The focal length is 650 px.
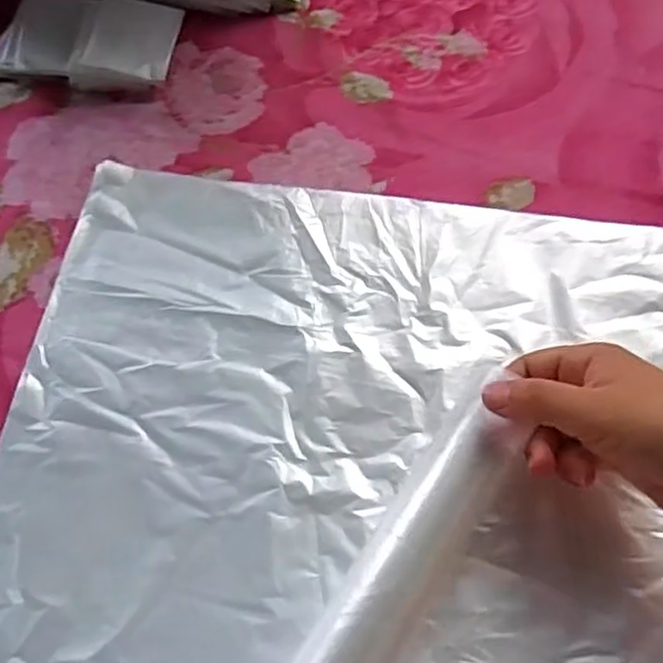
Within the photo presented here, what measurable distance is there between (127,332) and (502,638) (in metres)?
0.26

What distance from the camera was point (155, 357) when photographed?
38.6 cm

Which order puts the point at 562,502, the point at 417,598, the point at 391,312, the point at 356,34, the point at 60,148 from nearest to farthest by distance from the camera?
the point at 417,598 < the point at 562,502 < the point at 391,312 < the point at 60,148 < the point at 356,34

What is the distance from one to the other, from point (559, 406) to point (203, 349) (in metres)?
0.20

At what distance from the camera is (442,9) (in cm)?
51.5

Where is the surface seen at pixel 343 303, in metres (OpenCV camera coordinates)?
(0.007, -0.017, 0.396)

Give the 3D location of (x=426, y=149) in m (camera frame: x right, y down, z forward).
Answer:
(0.068, -0.131, 0.460)

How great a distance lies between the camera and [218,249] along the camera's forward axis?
16.26 inches

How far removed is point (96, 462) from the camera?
358mm

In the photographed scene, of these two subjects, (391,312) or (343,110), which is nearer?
(391,312)

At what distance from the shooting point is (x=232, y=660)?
0.32 metres

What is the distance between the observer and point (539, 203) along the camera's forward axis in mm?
439

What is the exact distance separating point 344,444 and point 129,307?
0.512ft

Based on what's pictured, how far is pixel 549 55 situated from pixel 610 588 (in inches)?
14.80

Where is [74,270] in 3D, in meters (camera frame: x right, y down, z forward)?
(-0.163, -0.039, 0.405)

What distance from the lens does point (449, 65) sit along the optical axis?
48.8cm

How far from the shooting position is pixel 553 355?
0.33 meters

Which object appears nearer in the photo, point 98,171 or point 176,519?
point 176,519

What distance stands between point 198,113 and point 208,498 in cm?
28.1

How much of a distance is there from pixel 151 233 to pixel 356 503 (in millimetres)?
213

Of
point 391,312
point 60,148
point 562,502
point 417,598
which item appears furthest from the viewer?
point 60,148

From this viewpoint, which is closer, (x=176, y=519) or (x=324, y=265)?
(x=176, y=519)

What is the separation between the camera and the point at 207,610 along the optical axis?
33.1 centimetres
